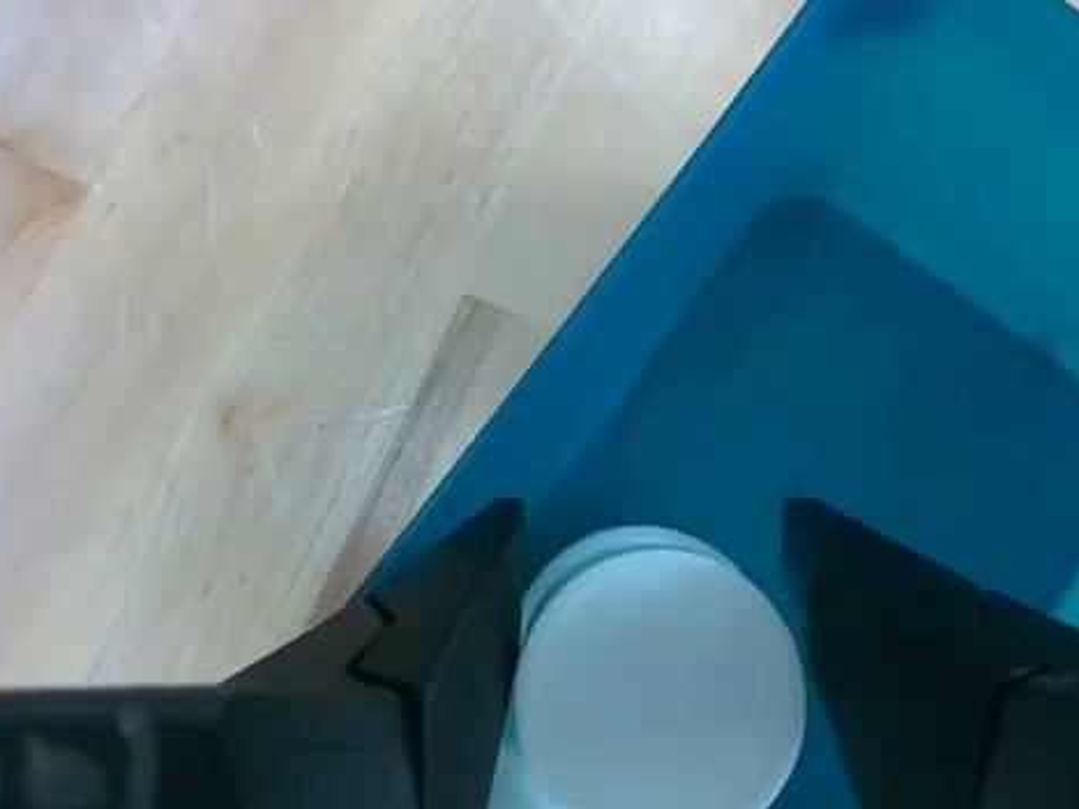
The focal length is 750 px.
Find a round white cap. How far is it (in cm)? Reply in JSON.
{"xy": [658, 699], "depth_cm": 7.8}
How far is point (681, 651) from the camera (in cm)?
7.9
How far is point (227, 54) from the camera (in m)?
0.18
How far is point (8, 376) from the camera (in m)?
0.16
